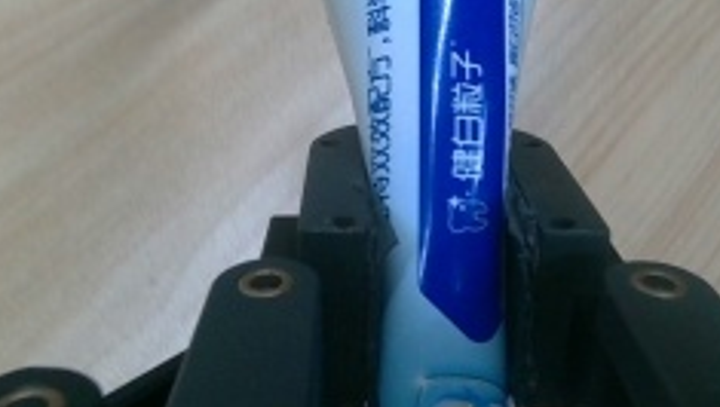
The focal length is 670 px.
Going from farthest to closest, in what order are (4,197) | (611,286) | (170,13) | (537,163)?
(170,13), (4,197), (537,163), (611,286)

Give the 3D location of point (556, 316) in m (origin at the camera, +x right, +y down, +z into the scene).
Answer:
(0.024, 0.014, 0.081)

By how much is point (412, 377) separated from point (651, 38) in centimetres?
18.6

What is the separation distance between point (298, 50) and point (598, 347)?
16.2cm

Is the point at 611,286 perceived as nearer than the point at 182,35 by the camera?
Yes

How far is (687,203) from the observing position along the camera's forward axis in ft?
0.674

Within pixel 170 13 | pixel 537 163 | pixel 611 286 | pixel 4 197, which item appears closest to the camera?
pixel 611 286

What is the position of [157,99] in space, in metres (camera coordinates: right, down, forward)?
(-0.063, -0.033, 0.209)

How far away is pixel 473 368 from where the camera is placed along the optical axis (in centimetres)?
8.4

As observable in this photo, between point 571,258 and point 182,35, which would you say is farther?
point 182,35

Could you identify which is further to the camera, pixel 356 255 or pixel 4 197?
pixel 4 197

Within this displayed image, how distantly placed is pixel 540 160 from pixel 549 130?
0.120 metres

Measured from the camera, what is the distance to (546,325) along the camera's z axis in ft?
0.266

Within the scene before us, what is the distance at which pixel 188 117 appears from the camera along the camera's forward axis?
0.208 m

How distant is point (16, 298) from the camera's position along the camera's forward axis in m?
0.188

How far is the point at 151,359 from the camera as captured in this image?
18.5cm

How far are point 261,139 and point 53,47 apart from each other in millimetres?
74

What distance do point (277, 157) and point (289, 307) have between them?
13.6 cm

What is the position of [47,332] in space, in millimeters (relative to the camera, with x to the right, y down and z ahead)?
(-86, 35, 186)

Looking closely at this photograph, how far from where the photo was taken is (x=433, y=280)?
0.085m

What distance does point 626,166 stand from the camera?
209mm

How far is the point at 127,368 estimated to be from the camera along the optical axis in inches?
7.22

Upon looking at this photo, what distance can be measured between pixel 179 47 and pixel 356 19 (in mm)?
143
